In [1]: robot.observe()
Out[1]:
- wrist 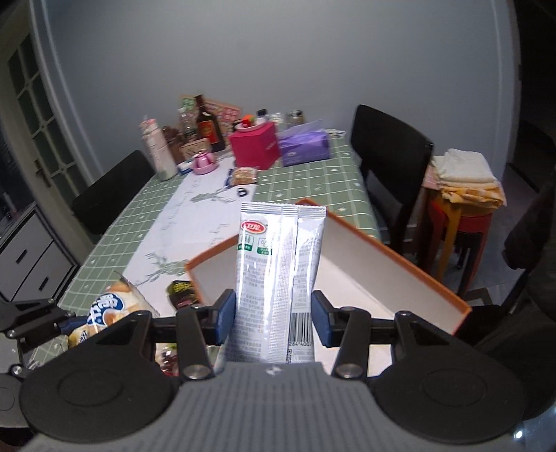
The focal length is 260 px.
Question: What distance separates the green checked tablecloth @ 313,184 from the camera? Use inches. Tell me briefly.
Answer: Roughly 25.9 inches from the viewpoint.

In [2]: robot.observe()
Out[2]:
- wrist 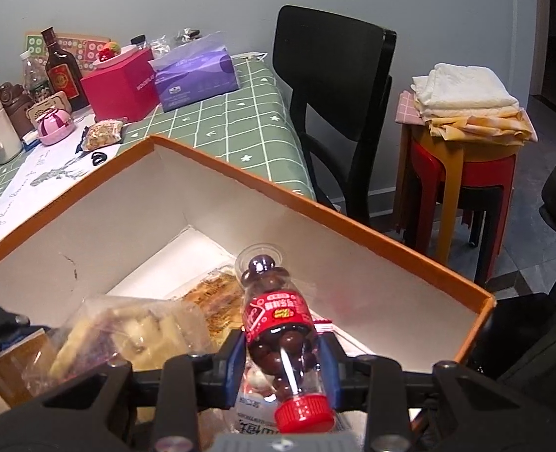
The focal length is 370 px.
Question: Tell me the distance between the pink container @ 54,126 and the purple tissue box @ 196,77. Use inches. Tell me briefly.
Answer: I get 13.8 inches.

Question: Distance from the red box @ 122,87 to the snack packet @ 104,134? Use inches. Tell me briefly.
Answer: roughly 4.0 inches

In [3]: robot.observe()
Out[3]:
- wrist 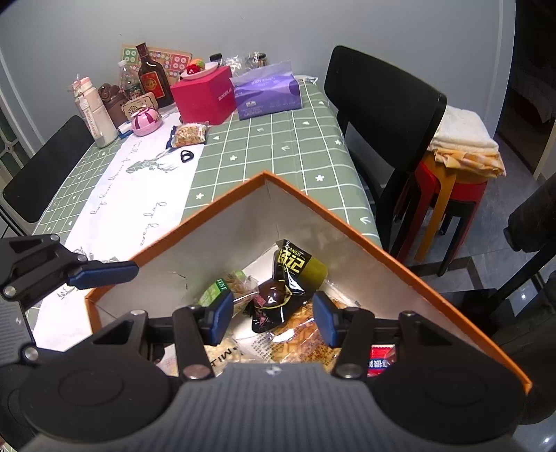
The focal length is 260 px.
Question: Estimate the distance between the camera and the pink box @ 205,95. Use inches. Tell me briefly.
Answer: Estimated at 20.5 inches.

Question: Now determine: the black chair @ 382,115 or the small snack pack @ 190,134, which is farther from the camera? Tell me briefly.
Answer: I think the small snack pack.

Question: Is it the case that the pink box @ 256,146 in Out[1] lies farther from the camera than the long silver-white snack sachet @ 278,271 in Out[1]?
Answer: Yes.

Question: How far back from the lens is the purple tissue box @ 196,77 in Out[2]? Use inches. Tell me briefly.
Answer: 24.9 inches.

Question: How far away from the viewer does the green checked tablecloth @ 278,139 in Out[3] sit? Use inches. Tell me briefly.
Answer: Close to 19.2 inches.

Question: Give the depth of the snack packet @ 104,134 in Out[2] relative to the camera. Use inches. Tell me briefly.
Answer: 23.5 inches, roughly.

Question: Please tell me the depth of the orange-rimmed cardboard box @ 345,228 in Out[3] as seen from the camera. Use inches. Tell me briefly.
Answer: About 7.5 inches.

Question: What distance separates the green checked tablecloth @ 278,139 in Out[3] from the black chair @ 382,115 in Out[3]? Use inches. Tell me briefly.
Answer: I'd say 8.6 inches.

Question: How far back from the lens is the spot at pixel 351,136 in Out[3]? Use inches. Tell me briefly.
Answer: It's roughly 29.5 inches from the lens.

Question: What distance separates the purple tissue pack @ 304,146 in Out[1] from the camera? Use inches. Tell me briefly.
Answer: About 28.7 inches from the camera.

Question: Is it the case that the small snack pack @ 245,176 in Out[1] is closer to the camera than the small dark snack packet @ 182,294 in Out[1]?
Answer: No.

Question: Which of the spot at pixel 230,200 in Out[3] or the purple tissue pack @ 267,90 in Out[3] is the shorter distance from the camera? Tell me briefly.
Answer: It's the spot at pixel 230,200 in Out[3].

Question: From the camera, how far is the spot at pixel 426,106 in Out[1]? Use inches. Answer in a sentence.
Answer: The spot at pixel 426,106 in Out[1] sits about 33.0 inches away.

